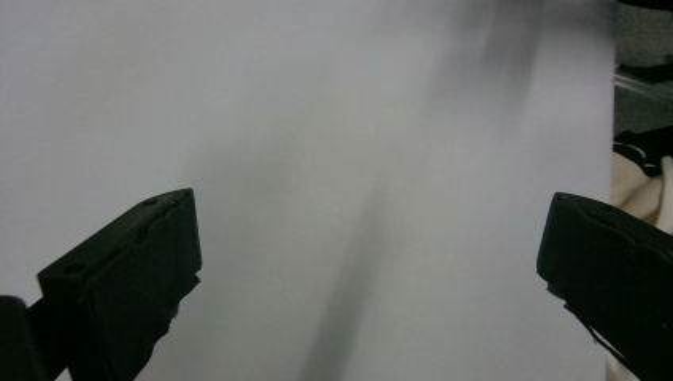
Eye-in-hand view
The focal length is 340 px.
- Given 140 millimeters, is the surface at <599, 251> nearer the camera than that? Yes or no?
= yes
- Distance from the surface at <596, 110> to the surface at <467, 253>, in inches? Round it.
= 6
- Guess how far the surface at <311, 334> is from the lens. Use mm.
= 182
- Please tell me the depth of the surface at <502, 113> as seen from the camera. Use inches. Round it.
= 10
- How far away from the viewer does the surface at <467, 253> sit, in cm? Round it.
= 21
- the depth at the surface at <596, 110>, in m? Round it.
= 0.26
